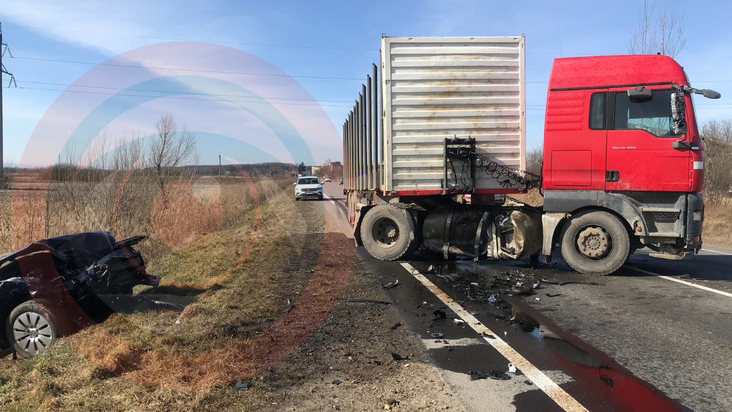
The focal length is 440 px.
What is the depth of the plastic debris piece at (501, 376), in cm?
358.2
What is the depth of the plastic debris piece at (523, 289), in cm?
650.0
